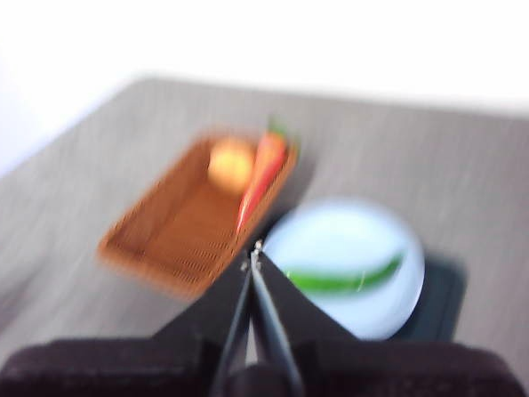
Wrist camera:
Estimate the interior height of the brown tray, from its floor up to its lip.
2.3 in

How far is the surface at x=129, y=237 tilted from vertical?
9 degrees

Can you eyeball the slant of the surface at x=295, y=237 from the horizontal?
31 degrees

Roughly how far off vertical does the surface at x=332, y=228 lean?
65 degrees

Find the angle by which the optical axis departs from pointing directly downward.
46 degrees

